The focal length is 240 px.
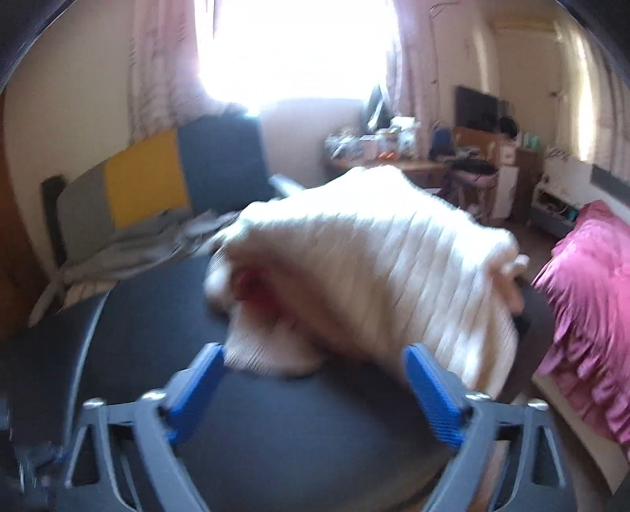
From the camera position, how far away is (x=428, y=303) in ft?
0.660

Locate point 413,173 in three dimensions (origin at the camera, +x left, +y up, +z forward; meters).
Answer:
(-0.475, 0.486, 1.011)

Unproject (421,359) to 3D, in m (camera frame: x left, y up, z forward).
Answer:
(-0.046, -0.035, 0.092)

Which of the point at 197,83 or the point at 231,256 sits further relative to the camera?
the point at 197,83

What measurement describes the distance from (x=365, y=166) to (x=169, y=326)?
3.372 ft

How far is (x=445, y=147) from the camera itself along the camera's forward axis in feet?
4.330

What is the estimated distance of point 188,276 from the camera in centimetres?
47.8

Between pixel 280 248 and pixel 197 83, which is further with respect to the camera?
pixel 197 83

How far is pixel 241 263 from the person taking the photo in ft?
1.222

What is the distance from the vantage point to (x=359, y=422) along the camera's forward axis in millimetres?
224

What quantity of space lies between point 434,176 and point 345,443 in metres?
1.246

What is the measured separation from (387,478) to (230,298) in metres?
0.327

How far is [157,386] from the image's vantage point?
267mm

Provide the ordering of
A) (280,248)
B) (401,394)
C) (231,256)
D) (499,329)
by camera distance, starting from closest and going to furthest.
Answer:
(499,329) → (401,394) → (280,248) → (231,256)

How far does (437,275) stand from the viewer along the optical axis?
21.0 cm

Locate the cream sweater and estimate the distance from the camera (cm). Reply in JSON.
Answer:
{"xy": [374, 252], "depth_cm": 22.7}

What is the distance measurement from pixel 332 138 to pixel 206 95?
703mm

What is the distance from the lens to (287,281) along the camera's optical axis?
319 mm
